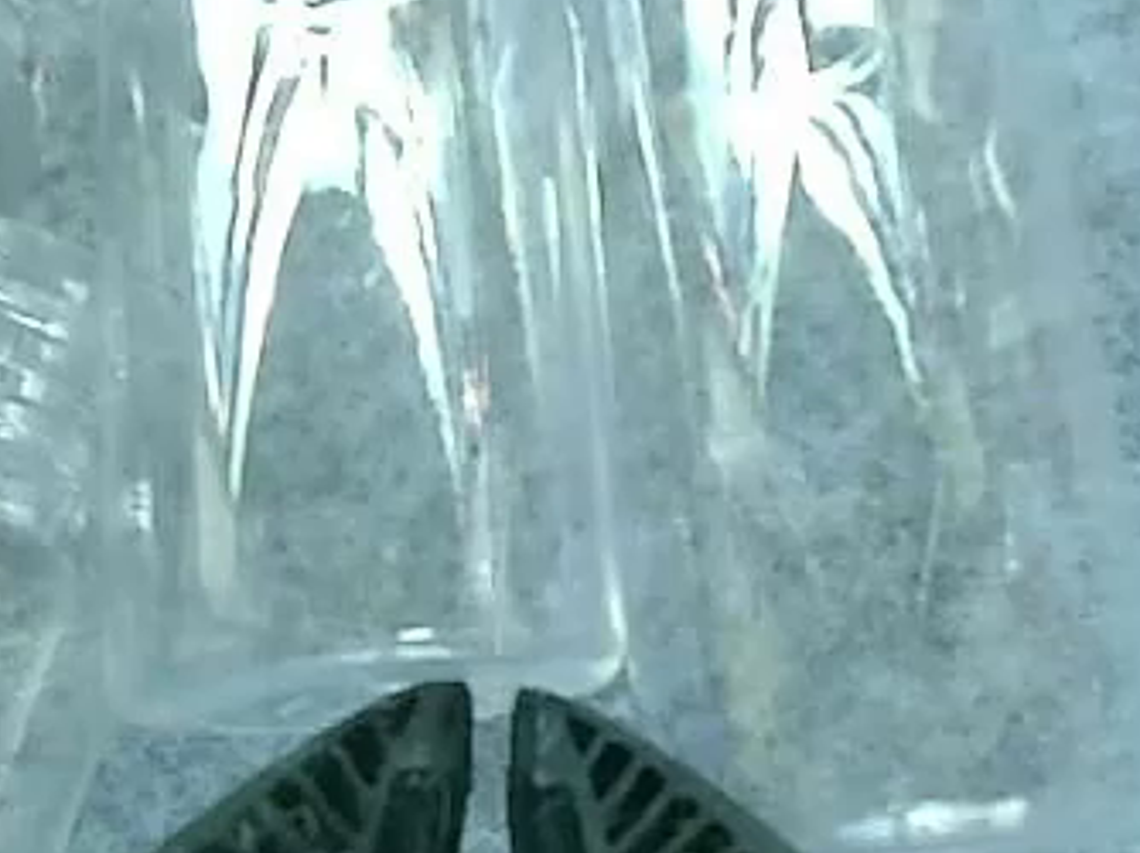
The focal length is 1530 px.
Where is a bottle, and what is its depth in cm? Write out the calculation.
Position in the image: (366, 438)
Edges: (129, 177), (562, 167)
Apparent span = sqrt((562 - 129)**2 + (177 - 167)**2) = 433 px
Physical span ~ 4.6 cm
Depth = focal length * physical span / apparent span = 1530 * 4.6 / 433 = 16.3 cm
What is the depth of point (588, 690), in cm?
14.6
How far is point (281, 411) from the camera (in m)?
0.155
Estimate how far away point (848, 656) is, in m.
0.144
